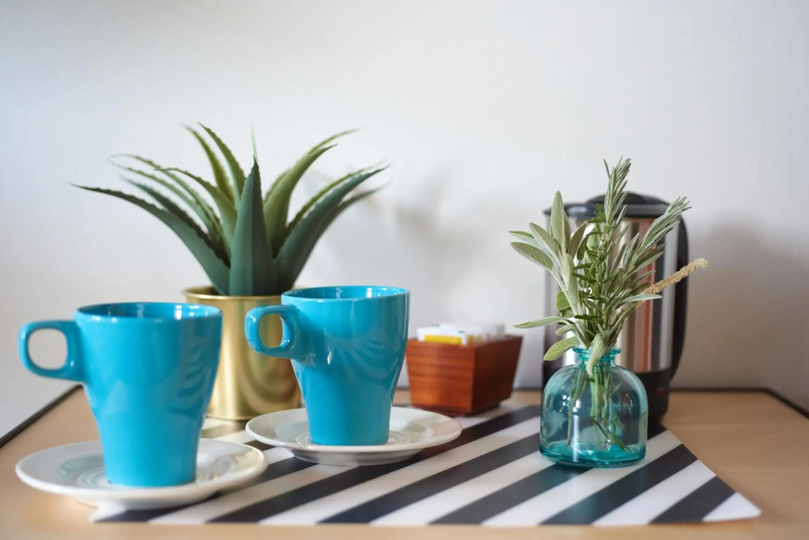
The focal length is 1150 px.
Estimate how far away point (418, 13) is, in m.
1.079
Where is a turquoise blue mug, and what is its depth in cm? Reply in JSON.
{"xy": [141, 382], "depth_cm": 70.6}
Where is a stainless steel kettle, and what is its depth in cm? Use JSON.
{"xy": [651, 317], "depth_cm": 93.0}
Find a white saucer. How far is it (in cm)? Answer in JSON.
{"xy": [99, 490], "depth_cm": 70.0}
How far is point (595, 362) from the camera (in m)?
0.810
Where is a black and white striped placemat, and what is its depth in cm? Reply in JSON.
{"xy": [467, 488], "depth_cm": 75.7}
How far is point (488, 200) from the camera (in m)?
1.093
